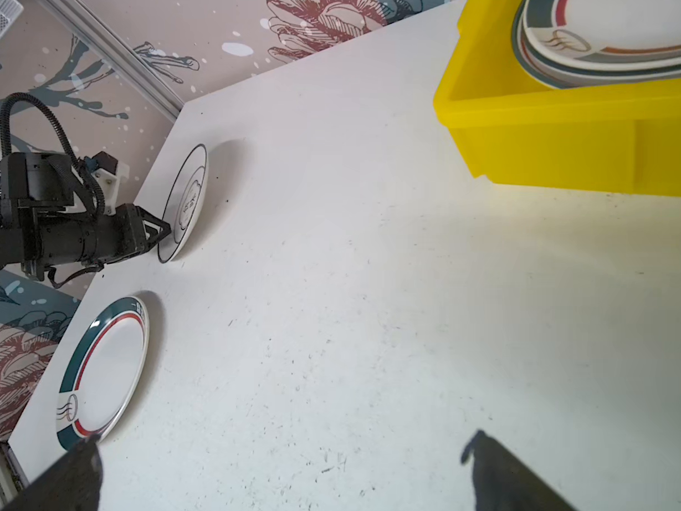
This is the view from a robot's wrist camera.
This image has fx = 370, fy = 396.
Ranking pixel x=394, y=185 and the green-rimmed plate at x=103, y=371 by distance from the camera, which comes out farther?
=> green-rimmed plate at x=103, y=371
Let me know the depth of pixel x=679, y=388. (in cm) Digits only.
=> 23
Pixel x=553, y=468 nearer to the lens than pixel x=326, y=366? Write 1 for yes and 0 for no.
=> 1
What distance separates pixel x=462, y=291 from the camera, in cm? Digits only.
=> 31
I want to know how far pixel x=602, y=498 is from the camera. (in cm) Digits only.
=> 22
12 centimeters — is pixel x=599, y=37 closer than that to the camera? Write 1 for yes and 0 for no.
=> 0
